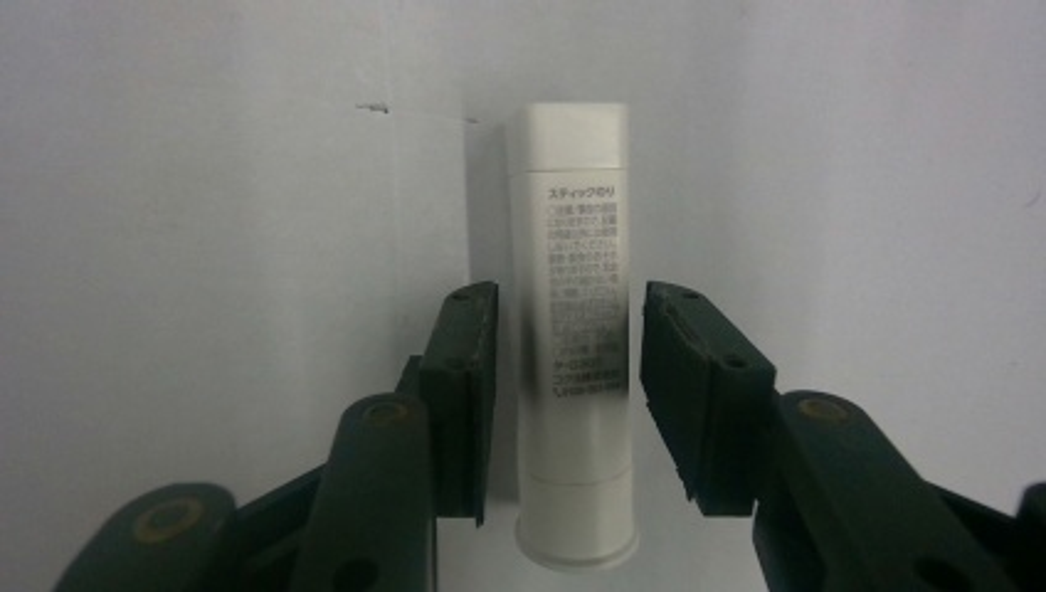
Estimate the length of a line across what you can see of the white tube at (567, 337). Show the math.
True size ≈ 1.8 cm
Opposite edges: (515, 338), (628, 336)
Apparent size = √((628 - 515)² + (338 - 336)²) = 113 px
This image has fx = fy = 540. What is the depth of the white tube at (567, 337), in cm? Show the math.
Depth = focal length × true size / apparent size = 540 × 1.8 / 113 = 8.6 cm
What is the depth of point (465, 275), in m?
0.11
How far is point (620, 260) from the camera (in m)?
0.09
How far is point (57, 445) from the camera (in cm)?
10.2
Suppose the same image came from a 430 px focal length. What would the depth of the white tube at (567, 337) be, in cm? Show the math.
Depth = focal length × true size / apparent size = 430 × 1.8 / 113 = 6.8 cm
